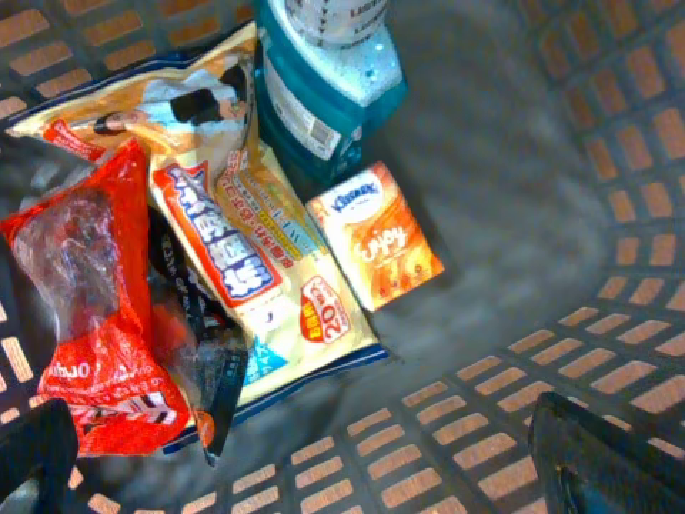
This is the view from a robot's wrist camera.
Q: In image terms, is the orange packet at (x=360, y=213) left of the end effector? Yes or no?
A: No.
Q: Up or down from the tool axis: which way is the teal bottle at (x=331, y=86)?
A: up
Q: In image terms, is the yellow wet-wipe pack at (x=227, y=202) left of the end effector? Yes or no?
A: Yes.
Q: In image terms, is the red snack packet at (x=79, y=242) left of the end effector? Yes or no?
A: Yes.
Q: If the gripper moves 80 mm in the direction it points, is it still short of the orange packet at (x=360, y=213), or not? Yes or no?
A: Yes.
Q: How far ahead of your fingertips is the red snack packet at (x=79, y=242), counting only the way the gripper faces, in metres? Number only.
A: 0.122
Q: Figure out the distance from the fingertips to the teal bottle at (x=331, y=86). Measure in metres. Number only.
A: 0.117
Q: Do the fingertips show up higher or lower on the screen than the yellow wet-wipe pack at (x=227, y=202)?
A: Lower.
